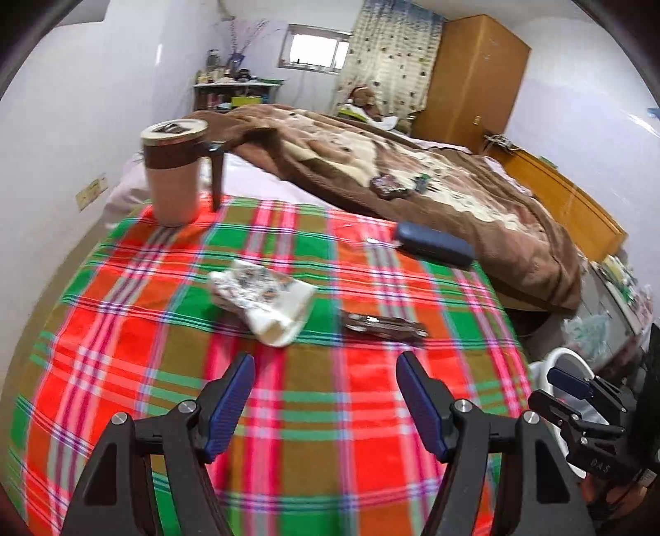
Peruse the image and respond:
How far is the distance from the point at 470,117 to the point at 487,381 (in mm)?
2161

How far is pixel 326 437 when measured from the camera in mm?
161

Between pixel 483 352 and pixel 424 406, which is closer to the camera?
pixel 424 406

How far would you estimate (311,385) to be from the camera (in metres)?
0.19

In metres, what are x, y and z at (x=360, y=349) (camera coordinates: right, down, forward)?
(0.029, 0.054, 0.221)

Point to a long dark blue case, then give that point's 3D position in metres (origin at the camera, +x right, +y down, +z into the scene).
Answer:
(433, 245), at (0.157, -0.064, 0.347)

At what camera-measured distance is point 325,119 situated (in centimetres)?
125.7

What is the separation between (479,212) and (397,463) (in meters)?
0.93

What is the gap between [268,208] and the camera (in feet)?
1.16

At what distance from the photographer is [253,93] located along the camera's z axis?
5.374ft

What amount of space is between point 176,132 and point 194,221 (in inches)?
5.03

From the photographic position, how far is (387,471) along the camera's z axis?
0.15 m

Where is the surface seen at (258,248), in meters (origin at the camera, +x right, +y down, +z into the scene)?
(-0.081, -0.047, 0.289)

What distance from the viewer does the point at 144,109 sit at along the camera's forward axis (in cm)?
95.1

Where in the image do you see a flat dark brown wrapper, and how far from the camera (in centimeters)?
(385, 324), 23.6 centimeters

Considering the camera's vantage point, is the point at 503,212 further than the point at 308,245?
Yes

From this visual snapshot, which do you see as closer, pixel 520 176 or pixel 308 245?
pixel 308 245

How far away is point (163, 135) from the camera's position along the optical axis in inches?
7.87

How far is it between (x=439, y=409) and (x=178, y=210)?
33.8 cm
